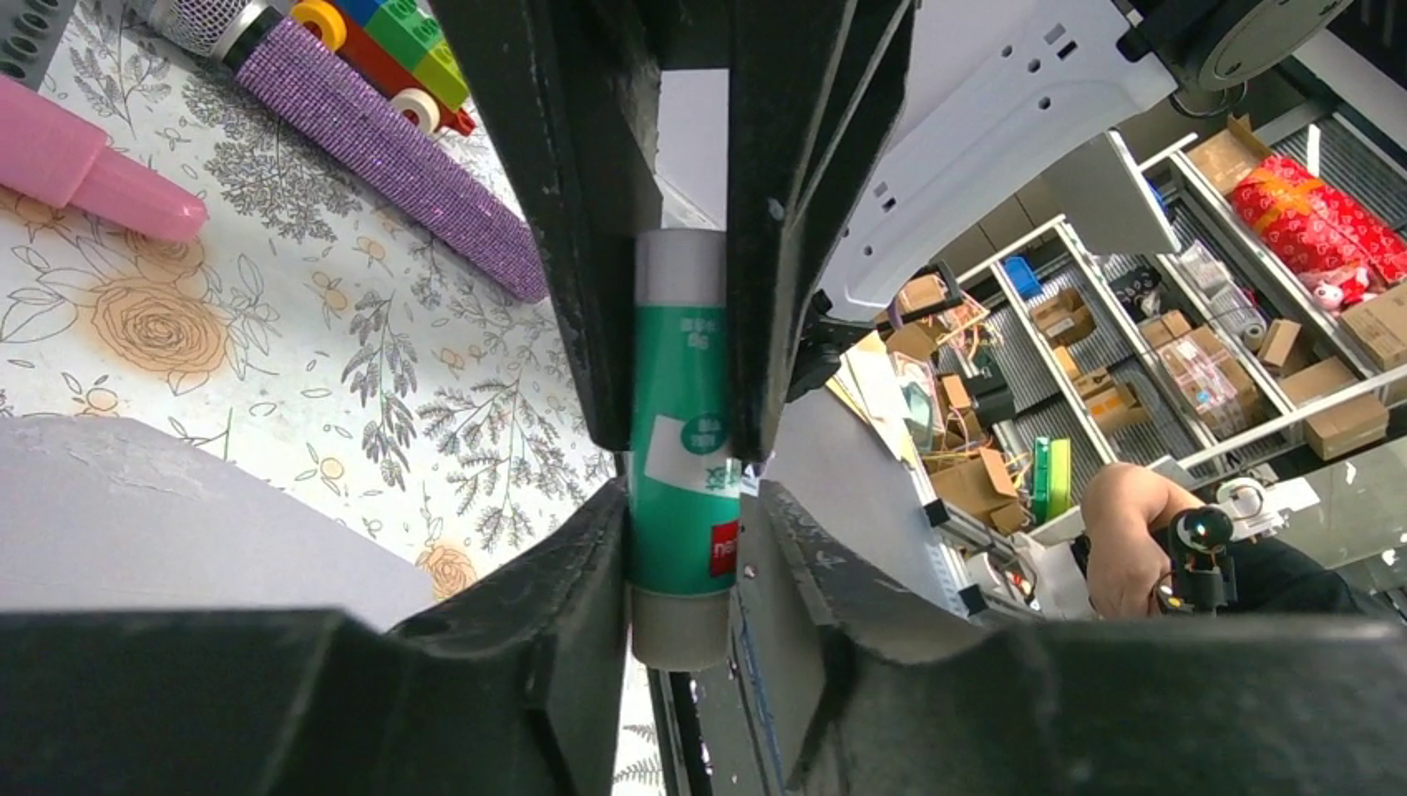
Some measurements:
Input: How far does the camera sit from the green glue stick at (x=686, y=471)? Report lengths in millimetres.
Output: 116 mm
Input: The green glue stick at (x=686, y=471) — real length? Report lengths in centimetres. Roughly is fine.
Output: 7 cm
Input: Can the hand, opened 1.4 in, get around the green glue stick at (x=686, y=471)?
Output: yes
